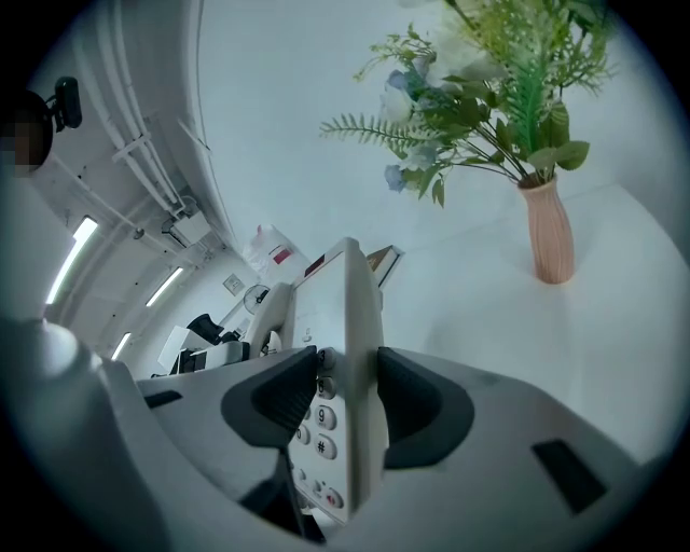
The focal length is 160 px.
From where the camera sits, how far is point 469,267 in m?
0.271

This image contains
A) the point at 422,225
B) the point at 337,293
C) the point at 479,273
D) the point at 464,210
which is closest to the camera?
the point at 337,293

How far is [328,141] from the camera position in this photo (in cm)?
39.0

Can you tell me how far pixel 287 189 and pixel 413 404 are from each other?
0.801 meters

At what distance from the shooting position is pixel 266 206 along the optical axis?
3.053 feet

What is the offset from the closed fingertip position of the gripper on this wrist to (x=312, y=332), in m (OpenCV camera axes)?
(-0.018, -0.004, 0.012)

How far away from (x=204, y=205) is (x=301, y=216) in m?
3.254

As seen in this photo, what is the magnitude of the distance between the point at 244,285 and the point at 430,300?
557.4 centimetres

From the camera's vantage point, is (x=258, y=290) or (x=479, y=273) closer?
(x=479, y=273)

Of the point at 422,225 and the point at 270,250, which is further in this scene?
the point at 270,250

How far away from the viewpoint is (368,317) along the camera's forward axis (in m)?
0.109

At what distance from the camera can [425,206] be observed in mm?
371

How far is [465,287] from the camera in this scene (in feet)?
0.820

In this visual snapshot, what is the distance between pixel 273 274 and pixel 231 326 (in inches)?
178.72

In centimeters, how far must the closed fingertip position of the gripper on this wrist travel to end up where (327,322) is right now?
1.6

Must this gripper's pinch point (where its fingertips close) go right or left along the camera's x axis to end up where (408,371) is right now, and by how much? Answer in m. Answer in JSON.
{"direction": "right", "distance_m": 0.039}

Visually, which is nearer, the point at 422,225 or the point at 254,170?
the point at 422,225

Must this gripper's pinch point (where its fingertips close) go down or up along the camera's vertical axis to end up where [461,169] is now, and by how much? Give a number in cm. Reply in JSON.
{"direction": "up", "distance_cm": 25.5}

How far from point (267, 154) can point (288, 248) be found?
0.651 meters

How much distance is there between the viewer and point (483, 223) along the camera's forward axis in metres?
0.301

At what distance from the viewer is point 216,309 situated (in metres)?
4.173

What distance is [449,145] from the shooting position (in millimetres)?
109

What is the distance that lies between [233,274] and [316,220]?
17.023ft

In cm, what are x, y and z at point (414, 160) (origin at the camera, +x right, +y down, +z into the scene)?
(7.2, -11.3, 14.3)

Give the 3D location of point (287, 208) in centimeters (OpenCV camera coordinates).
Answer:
(-30.4, -31.7, 80.2)

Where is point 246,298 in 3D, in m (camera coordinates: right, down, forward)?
(-2.811, 0.837, 4.184)

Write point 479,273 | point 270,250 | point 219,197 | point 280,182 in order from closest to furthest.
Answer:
1. point 479,273
2. point 280,182
3. point 270,250
4. point 219,197
